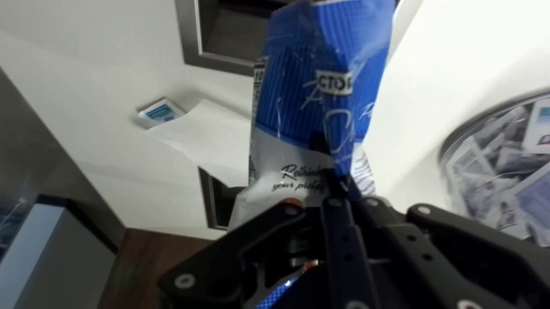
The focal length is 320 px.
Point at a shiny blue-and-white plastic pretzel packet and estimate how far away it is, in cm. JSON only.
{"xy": [319, 63], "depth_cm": 12.8}
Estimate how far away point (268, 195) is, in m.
0.153
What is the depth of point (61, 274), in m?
2.890
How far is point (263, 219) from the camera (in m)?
0.114
